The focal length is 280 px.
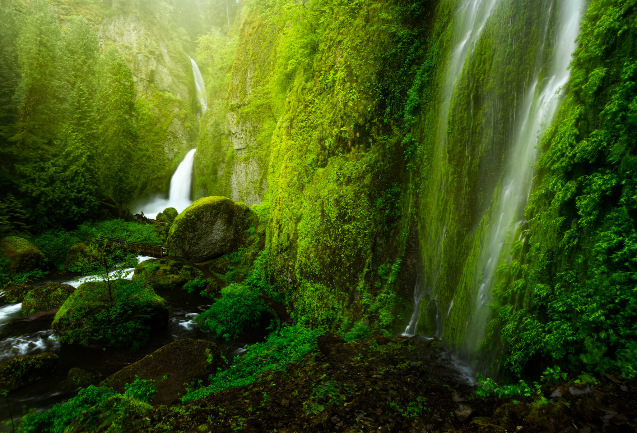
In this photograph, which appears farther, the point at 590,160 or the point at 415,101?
the point at 415,101

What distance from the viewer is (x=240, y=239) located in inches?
603

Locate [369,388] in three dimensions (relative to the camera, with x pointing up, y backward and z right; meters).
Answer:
(-2.78, -4.59, 0.83)

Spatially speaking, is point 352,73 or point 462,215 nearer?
point 462,215

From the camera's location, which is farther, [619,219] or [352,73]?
[352,73]

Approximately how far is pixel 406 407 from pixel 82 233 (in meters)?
19.9

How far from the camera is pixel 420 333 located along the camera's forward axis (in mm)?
6422

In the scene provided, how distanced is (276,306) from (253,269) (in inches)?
120

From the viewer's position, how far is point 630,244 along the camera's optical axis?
9.16 ft

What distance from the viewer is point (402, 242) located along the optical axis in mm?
7047

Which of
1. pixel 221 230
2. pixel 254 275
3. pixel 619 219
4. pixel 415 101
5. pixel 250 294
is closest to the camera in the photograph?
pixel 619 219

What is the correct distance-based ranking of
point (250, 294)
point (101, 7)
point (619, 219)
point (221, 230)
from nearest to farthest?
point (619, 219), point (250, 294), point (221, 230), point (101, 7)

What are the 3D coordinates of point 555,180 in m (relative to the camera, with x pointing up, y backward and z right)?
(0.46, -3.68, 3.06)

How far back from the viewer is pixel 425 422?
3648mm

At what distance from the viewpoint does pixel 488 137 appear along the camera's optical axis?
5320 millimetres

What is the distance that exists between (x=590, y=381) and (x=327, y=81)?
360 inches

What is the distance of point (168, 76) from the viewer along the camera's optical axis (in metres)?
34.2

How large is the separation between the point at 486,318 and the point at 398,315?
234cm

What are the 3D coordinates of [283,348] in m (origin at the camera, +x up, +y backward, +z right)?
(-3.43, -7.42, -0.91)

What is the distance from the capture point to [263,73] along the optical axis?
21.1 meters

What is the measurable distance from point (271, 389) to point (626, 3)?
7.18 m

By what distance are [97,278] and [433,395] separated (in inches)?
410

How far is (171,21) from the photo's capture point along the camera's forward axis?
39.3 metres
